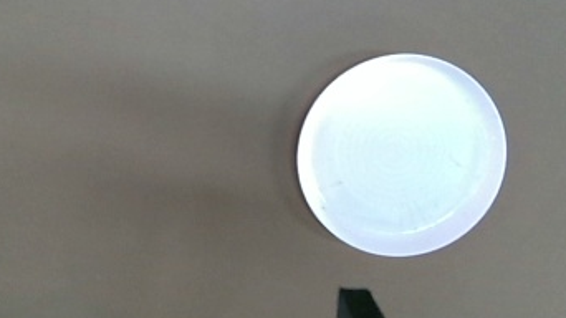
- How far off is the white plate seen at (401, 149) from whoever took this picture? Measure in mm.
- Approx. 587mm.
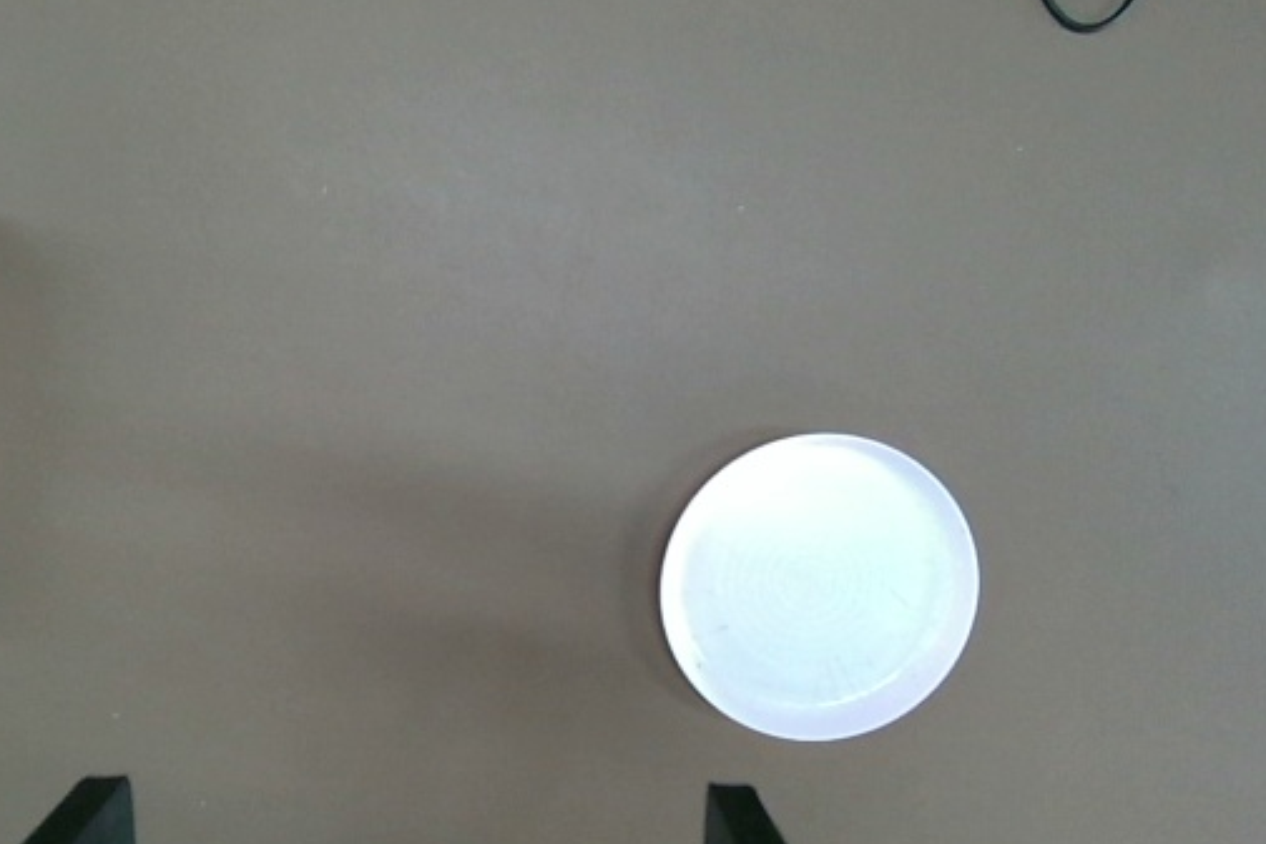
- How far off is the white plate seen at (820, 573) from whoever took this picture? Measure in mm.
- Approx. 586mm.
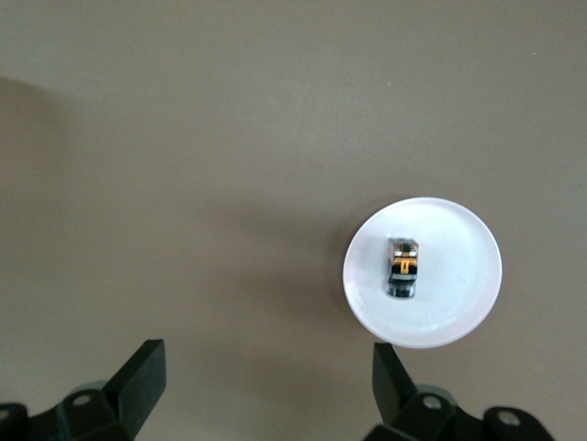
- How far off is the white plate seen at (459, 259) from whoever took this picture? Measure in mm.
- Approx. 436mm.
